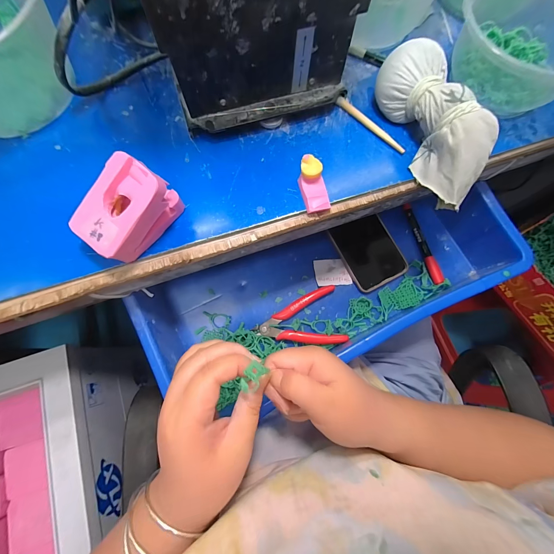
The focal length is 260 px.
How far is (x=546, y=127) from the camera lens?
254 millimetres

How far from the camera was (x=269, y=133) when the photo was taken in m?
0.255

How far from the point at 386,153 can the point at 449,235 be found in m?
0.197

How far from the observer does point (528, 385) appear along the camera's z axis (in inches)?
13.10

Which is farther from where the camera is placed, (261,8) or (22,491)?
(22,491)

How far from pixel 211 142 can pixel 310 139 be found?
97 mm

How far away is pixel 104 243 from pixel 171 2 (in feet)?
0.525

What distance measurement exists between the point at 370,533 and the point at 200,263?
0.767 feet

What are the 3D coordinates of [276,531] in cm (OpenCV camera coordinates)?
(0.0, 16.0, 16.2)

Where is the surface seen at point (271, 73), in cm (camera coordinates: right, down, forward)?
(-0.5, -17.6, 22.3)

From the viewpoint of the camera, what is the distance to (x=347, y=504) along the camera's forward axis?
0.548ft

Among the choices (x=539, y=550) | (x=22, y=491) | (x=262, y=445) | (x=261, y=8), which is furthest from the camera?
(x=22, y=491)

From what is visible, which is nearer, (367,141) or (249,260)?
(367,141)

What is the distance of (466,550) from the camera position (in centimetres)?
13.5

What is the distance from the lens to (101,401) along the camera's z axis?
37.9 cm

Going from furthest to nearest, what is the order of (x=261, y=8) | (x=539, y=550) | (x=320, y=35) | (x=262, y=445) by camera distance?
(x=262, y=445) > (x=320, y=35) > (x=261, y=8) > (x=539, y=550)

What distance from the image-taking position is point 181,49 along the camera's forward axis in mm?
184

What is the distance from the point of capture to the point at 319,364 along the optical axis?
0.193m

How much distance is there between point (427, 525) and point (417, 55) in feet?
1.116

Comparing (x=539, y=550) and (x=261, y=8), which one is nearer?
(x=539, y=550)

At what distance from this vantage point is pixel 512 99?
241 mm

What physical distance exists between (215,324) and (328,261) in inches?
7.00

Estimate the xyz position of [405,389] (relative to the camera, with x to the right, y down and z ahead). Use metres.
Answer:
(0.168, 0.147, 0.336)
